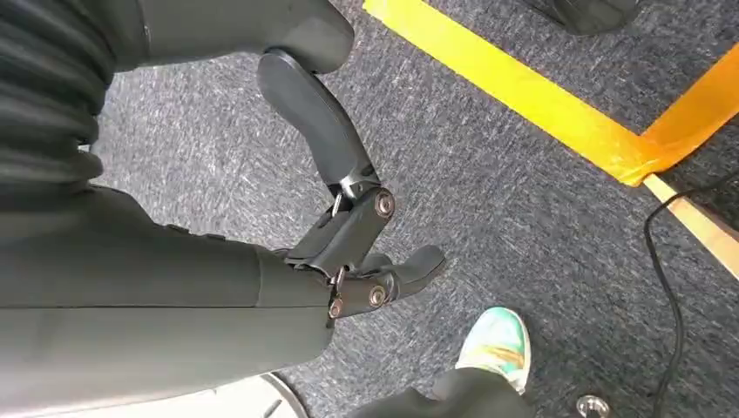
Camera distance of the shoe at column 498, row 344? 59.7 centimeters, roughly.
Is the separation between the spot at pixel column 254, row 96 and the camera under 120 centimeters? yes
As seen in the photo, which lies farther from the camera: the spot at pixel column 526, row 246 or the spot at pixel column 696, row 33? Farther: the spot at pixel column 526, row 246
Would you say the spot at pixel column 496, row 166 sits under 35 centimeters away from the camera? no
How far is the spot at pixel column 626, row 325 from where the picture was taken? The depth is 57.6 centimeters.
